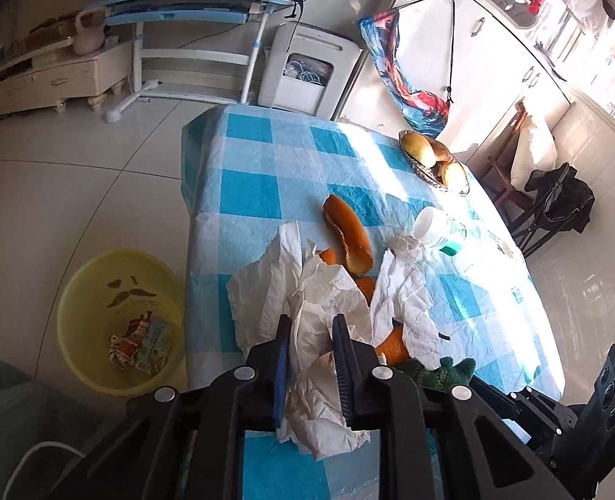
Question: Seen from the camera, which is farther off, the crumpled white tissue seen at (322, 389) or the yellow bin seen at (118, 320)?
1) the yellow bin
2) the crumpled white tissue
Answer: 1) the yellow bin

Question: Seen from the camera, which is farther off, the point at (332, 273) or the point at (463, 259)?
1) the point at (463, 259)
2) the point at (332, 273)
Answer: 1) the point at (463, 259)

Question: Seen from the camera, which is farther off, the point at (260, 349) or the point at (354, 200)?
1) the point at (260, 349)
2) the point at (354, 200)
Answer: 2) the point at (354, 200)

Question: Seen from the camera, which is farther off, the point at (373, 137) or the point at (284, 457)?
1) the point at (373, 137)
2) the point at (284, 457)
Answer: 1) the point at (373, 137)

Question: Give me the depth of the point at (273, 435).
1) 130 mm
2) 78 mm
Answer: 1) 130 mm

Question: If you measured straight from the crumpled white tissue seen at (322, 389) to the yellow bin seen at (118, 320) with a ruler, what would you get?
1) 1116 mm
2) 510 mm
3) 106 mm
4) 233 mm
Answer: 2) 510 mm

